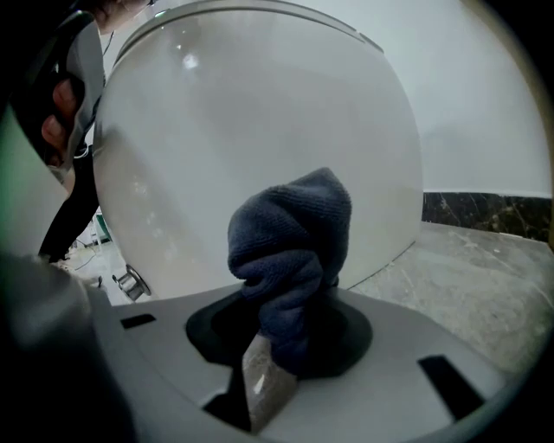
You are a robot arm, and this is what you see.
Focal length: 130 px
distance from camera to the surface at (325,276)?
(A) 0.035 m
(B) 0.057 m
(C) 0.021 m
(D) 0.092 m

(D)

checking depth order, the surface at (328,119) or the surface at (261,294) nearer the camera?
(A) the surface at (328,119)
(B) the surface at (261,294)

(B)

Please give distance of the surface at (299,208) from the surface at (328,119).
(A) 0.167 m
(B) 0.317 m

(B)

Judging by depth only, is the surface at (305,268) nearer to the viewer than the surface at (343,150)?
(A) Yes
(B) No

(A)

